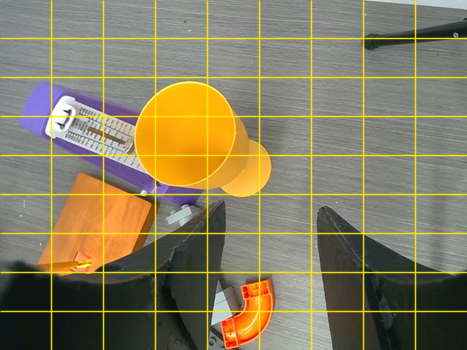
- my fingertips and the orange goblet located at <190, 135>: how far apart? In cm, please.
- Close to 18.5 centimeters.
